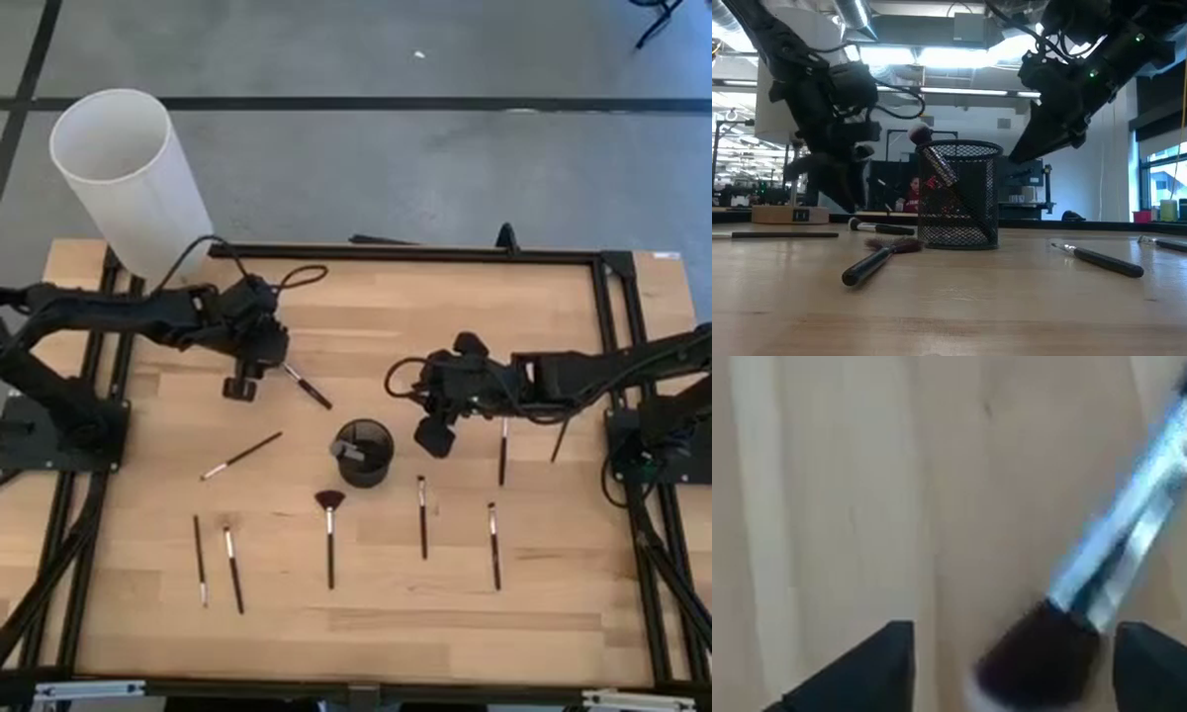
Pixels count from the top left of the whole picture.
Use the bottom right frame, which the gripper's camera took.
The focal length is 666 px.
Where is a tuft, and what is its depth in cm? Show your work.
Location: (1028, 670)
Edges: (990, 647), (1081, 698)
Size in pixels = √((1081 − 990)² + (698 − 647)²) = 104 px
Actual size ≈ 2.1 cm
Distance = focal length × actual size / size in pixels = 666 × 2.1 / 104 = 13.4 cm
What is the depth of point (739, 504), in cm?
16.1
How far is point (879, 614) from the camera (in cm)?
14.8
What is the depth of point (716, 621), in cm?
16.1
